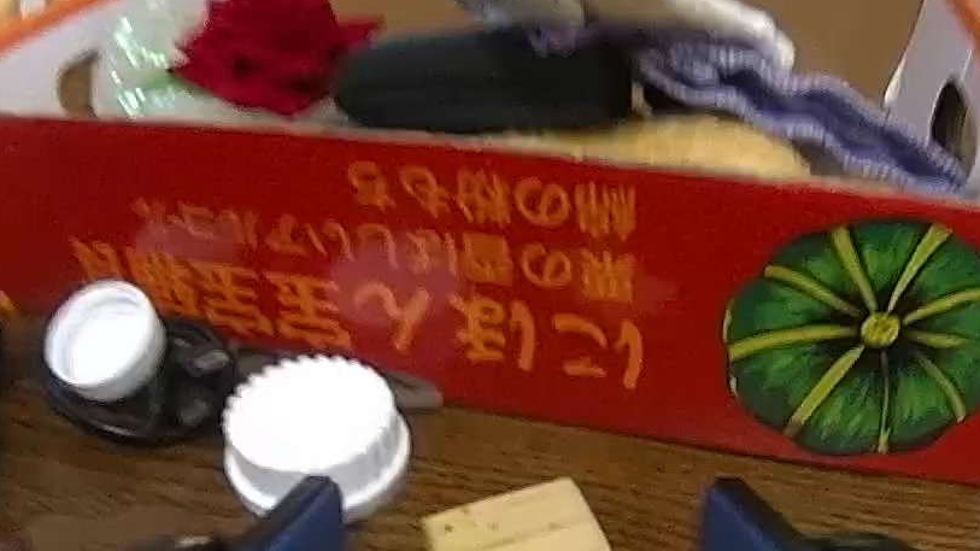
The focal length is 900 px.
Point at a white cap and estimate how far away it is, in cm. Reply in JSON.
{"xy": [304, 416], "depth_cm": 18.9}
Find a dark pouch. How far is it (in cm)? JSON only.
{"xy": [477, 78], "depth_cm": 20.5}
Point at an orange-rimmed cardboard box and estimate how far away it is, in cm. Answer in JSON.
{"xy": [860, 324], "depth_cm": 16.7}
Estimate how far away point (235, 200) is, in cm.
19.5
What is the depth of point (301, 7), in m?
0.24
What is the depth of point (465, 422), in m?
0.21
